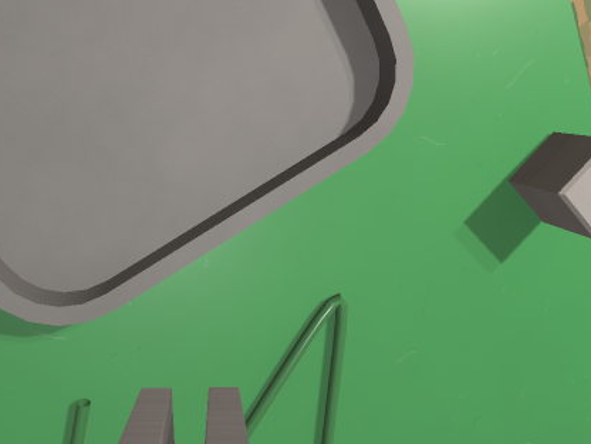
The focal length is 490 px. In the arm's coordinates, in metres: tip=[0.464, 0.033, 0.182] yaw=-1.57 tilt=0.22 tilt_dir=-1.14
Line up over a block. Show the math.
Block: pixel (577, 182)
Going straight down, the gripper lands at: (165, 272)
Offset right in the image ≈ 0.175 m
Offset up in the image ≈ 0.031 m
Image right, in the arm's axes = (cos(yaw), sin(yaw)) = (cos(-1.57), sin(-1.57)) = (0.001, -1.000)
Image up, in the arm's axes = (-sin(yaw), cos(yaw)) = (1.000, 0.001)
Move = offset right × image right + offset up × image up = 0.175 × (0.001, -1.000) + 0.031 × (1.000, 0.001) = (0.031, -0.175) m
New position = tip + move = (0.464, 0.033) + (0.031, -0.175) = (0.495, -0.142) m
Length of the move = √(0.031² + (-0.175)²) = 0.178 m
Lined up to begin with (within 0.02 m)? 0.178 ≥ 0.02, so no
